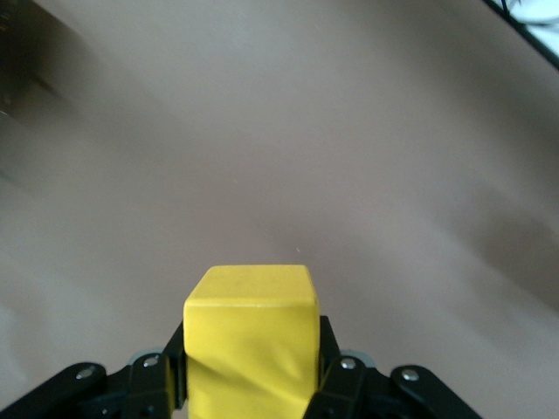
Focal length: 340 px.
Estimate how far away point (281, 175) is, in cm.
52.9
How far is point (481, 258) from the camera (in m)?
0.537
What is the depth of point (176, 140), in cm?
52.7
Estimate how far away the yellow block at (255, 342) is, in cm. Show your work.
Real span ≈ 5.1 cm
Edges: (184, 342), (318, 342)
Span in pixels = 318 - 184 = 134 px
Distance = focal length * real span / span in pixels = 340 * 5.1 / 134 = 12.9 cm
